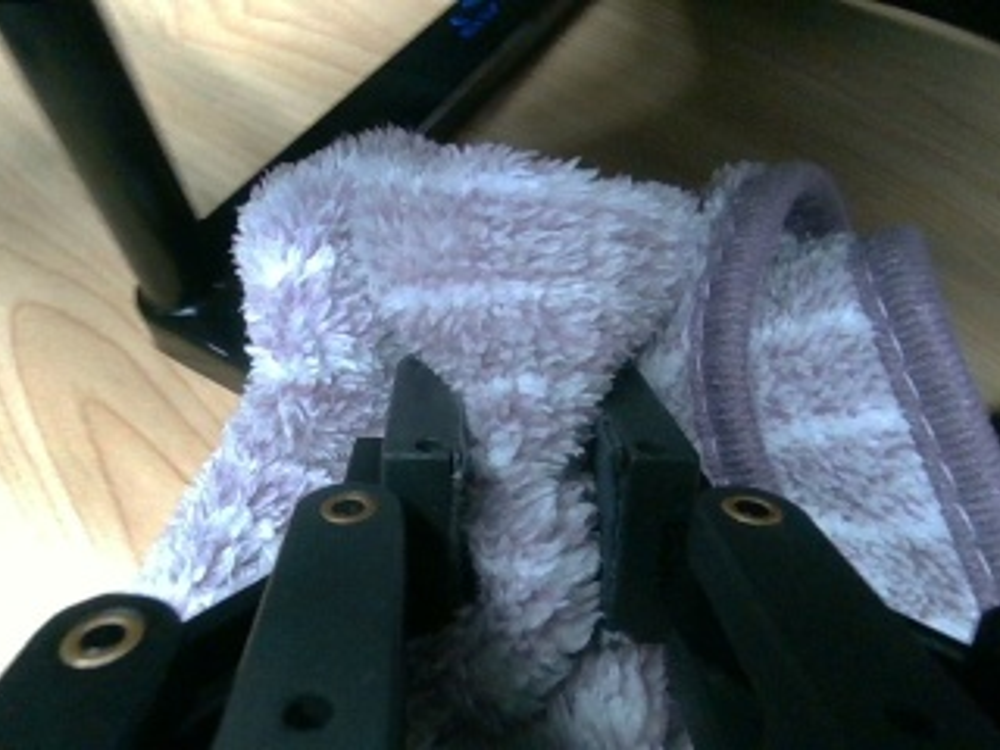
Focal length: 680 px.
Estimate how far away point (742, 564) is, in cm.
6.3
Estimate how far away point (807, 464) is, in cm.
10.0
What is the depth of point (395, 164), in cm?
12.7
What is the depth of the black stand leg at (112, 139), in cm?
11.2
